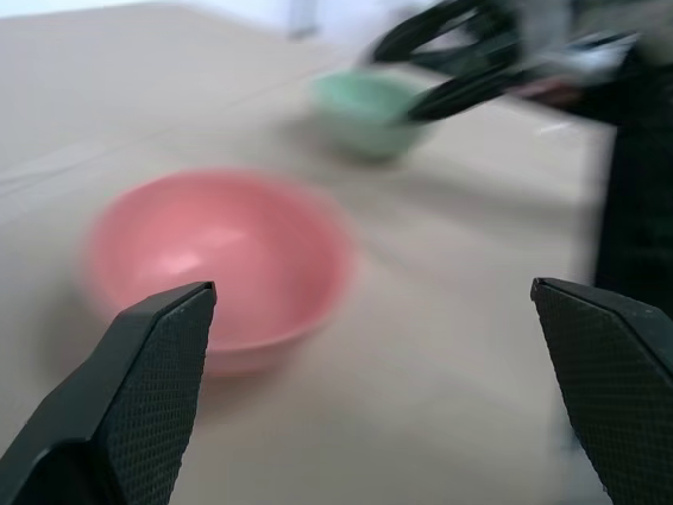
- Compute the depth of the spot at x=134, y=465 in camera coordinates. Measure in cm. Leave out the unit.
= 6.3
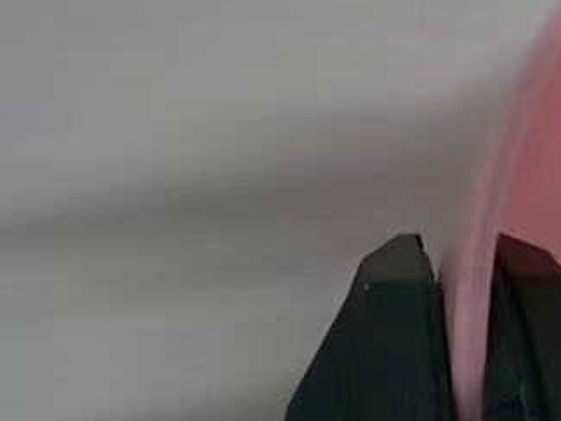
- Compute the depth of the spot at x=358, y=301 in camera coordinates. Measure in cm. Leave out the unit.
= 6.9
